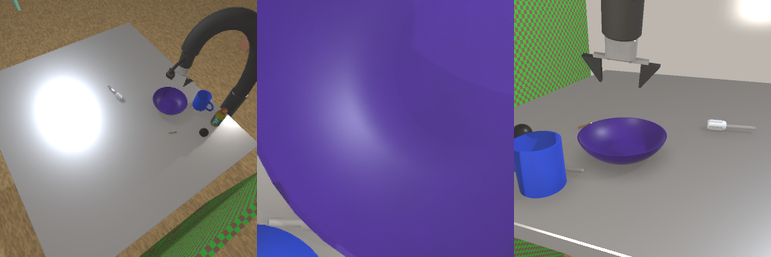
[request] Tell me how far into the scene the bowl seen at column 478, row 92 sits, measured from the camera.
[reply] It's roughly 22.8 centimeters from the lens.
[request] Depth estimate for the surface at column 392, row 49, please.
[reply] 23.1 centimeters from the camera.
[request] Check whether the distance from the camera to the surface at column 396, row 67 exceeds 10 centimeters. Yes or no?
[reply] Yes.
